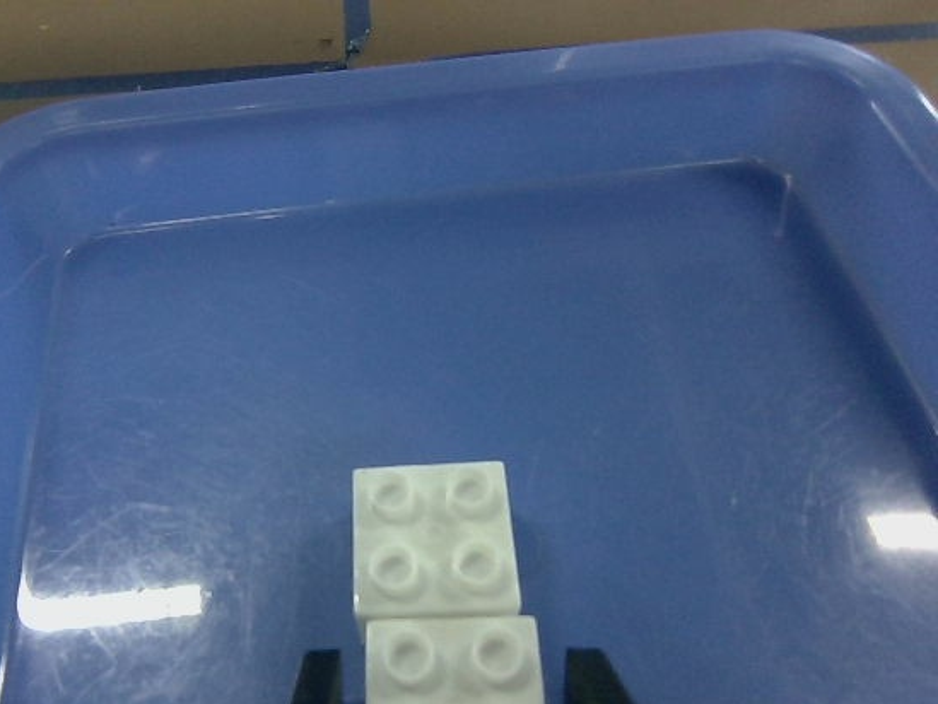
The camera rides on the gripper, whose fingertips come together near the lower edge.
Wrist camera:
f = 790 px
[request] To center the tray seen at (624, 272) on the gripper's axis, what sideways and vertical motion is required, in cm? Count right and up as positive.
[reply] (5.2, 8.9)
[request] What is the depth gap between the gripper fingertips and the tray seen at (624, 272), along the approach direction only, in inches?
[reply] 2.8
